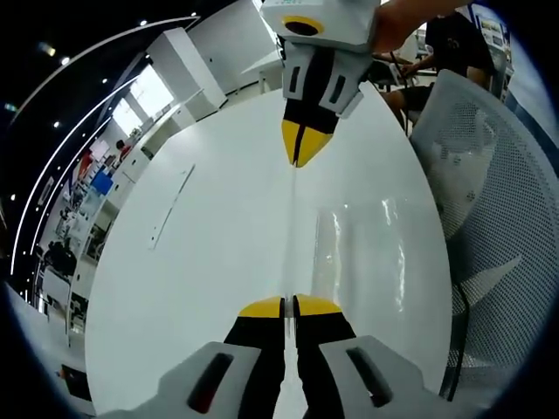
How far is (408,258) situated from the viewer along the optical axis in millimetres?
181

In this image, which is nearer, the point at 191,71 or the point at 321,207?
the point at 321,207

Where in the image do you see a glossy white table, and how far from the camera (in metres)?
(210, 263), 0.288 metres

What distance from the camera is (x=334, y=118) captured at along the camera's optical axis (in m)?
0.15

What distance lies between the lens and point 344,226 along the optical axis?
0.24m

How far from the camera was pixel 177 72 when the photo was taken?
262.3 centimetres

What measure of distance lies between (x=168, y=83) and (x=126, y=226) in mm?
4199

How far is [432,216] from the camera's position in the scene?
192 millimetres

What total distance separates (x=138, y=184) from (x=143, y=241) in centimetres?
54.2

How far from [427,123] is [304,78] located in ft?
0.80

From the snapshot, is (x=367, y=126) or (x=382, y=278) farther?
(x=367, y=126)

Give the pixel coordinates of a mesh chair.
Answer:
(489, 201)

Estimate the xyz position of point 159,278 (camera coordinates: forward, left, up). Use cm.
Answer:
(31.2, 26.9, -15.3)

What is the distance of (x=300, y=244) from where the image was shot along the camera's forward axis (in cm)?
25.0

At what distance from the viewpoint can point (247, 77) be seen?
11.735 feet

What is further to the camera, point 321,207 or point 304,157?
point 321,207

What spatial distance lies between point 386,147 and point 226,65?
475.3 centimetres

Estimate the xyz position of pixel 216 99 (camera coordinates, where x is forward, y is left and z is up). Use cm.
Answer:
(332.3, 146.9, 238.5)

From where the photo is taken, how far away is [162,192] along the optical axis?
1.720 ft
